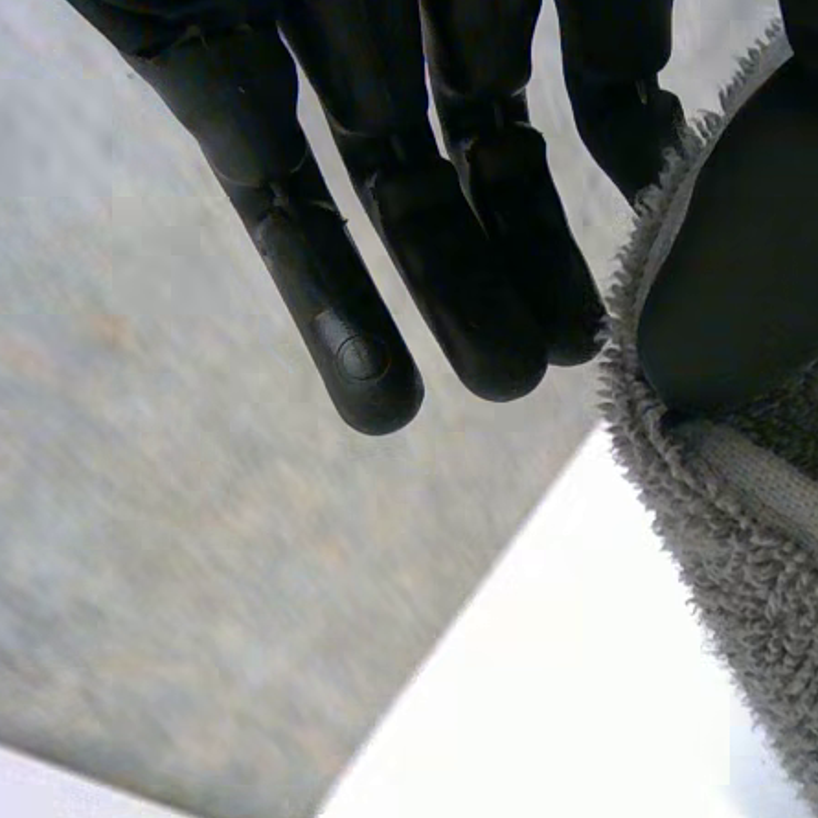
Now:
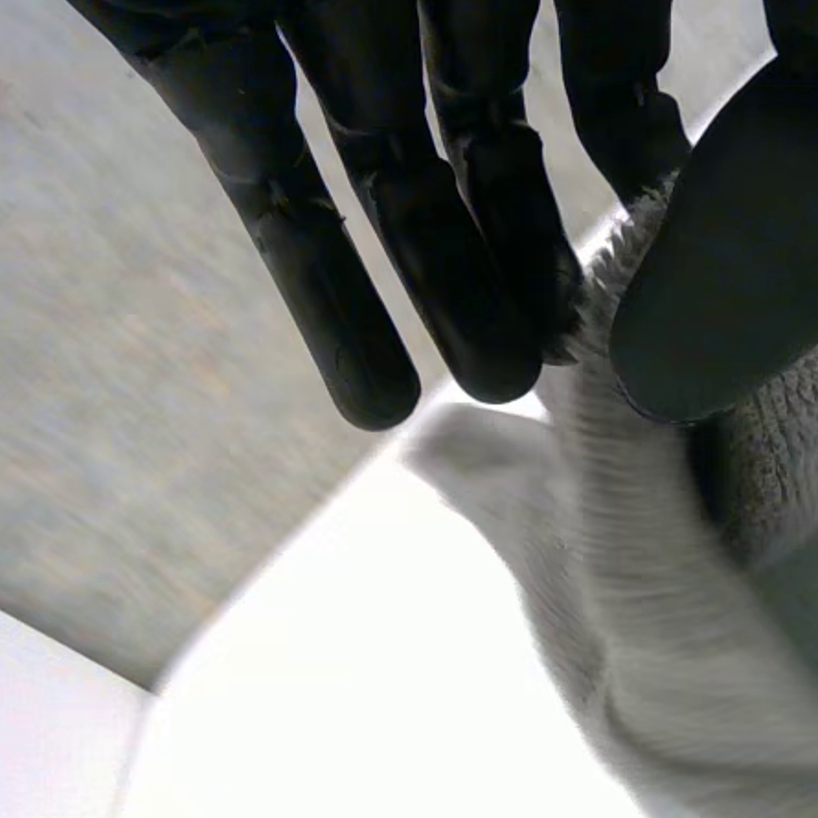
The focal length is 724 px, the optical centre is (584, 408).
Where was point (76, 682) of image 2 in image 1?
out of view
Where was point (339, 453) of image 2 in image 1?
[442, 598]
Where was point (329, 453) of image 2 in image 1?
[433, 599]
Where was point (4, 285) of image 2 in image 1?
[132, 501]
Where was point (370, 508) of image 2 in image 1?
[492, 658]
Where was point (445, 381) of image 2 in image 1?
[532, 514]
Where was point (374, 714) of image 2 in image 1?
out of view
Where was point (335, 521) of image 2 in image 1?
[455, 669]
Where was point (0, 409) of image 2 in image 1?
[138, 614]
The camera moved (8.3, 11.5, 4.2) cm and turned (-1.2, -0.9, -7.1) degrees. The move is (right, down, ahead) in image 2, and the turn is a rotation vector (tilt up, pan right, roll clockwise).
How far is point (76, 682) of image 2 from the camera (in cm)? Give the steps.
Match in image 1: out of view, so can't triangulate
Estimated depth ≈ 59.5 cm
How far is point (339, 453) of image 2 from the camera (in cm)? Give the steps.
Match in image 1: (442, 598)
Lens distortion: small
Without the rotation = (442, 598) rotated by (1.2, 0.9, 7.1) degrees = (433, 563)
Disparity in y = 563 - 453 = 110 px
Pixels from centre = 563 - 408 = 155 px
Depth = (focal length * move down - pixels from centre * move ahead) / disparity = (724 * 11.5 - 155 * 4.2) / 110 = (8326 - 651) / 110 = 7675 / 110 = 69.8 cm
